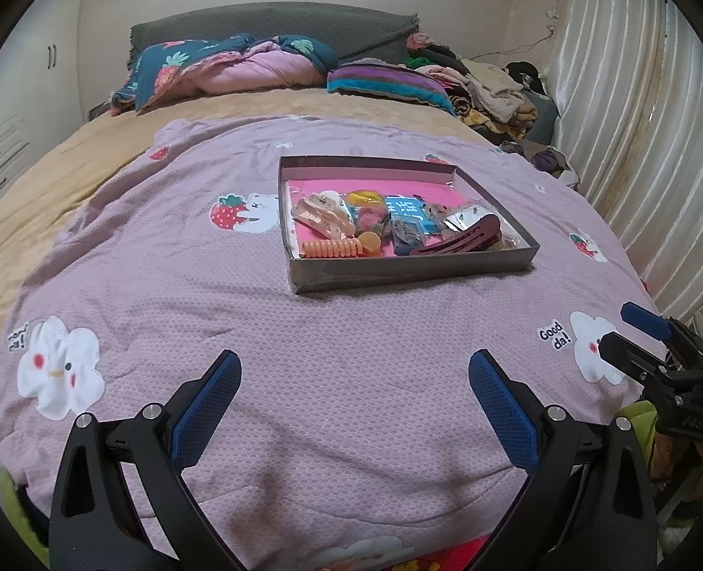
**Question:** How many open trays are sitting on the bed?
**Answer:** One

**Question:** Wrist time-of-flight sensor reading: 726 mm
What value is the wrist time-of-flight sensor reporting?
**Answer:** 726 mm

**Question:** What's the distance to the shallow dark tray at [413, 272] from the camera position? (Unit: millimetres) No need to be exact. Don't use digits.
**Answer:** two hundred sixty millimetres

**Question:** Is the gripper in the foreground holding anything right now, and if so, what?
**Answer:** No, it's holding nothing

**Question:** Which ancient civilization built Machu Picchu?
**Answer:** Machu Picchu was built by the Inca.

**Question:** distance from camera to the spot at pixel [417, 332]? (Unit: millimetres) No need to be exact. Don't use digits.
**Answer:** two hundred thirty-three millimetres

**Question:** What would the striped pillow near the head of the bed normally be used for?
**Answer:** Resting your head

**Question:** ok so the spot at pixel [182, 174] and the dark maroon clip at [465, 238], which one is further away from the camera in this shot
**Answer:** the spot at pixel [182, 174]

